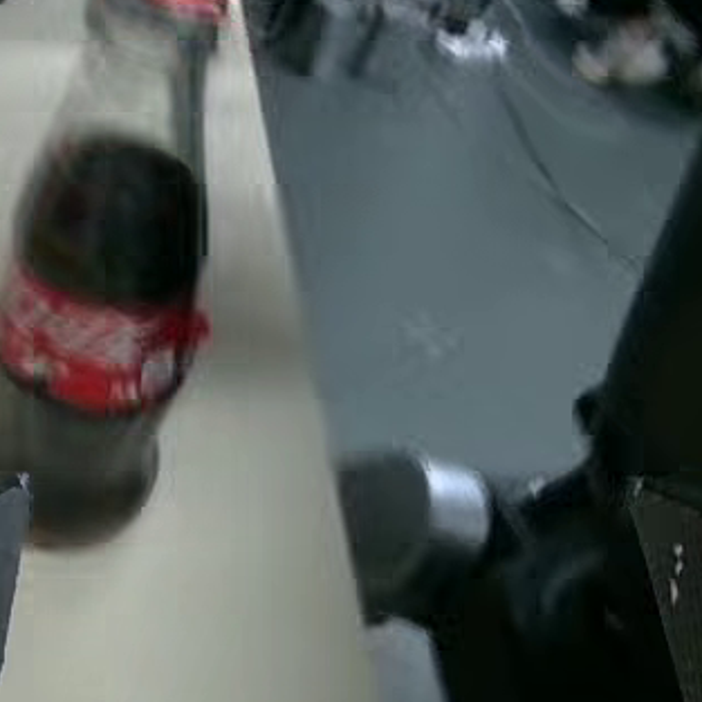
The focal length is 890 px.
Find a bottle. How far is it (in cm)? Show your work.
Pixel: (102, 324)
Endpoints: (14, 228), (202, 260)
Span in pixels = √((202 - 14)² + (260 - 228)²) = 191 px
True span ≈ 4.5 cm
Depth = focal length × true span / span in pixels = 890 × 4.5 / 191 = 21.0 cm
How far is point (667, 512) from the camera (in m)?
0.094
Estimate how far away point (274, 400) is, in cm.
34.7
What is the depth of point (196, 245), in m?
0.216
